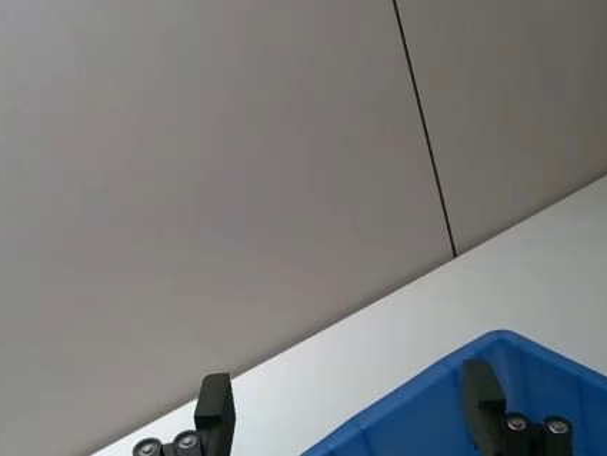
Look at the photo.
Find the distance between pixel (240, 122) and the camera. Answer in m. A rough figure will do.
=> 0.50 m.
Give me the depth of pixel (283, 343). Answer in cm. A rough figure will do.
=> 57 cm.
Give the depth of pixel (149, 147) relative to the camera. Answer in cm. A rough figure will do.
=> 47 cm.
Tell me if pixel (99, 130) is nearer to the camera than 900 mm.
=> Yes.
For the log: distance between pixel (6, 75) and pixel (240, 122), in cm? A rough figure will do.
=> 19 cm.
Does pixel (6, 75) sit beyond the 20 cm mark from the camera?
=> Yes.
